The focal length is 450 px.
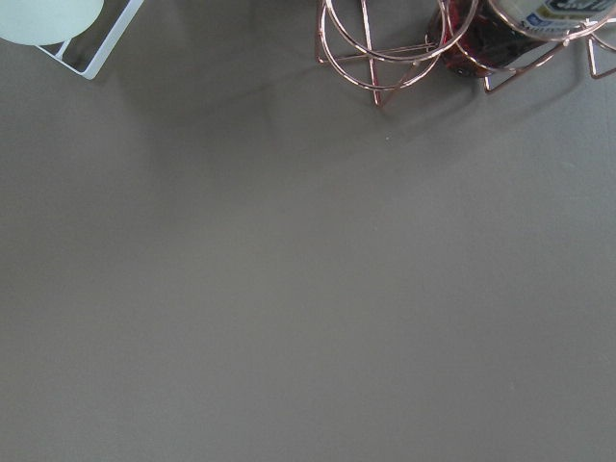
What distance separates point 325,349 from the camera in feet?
1.224

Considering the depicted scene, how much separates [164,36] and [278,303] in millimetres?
237

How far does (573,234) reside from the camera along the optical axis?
0.371 metres

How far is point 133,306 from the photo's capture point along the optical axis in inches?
14.58

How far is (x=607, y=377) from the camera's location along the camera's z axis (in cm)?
37.6

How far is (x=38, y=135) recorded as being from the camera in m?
0.365

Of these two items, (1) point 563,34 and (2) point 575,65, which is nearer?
(1) point 563,34

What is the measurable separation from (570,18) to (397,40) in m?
0.150

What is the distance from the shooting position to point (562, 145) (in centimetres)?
36.9

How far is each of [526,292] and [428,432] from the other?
0.143 metres

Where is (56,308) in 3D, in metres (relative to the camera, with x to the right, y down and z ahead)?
(-0.209, 0.062, 0.370)

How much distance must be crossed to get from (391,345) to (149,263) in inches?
8.32

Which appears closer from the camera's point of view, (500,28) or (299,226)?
(500,28)

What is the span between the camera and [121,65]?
0.363m

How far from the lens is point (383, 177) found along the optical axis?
368mm

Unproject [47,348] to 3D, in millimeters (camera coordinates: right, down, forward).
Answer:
(-217, 96, 371)

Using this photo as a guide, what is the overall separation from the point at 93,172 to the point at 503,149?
13.26 inches

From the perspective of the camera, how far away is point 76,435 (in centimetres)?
37.4

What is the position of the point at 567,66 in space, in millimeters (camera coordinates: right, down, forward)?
(213, -137, 366)

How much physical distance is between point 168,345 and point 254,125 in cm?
19.5
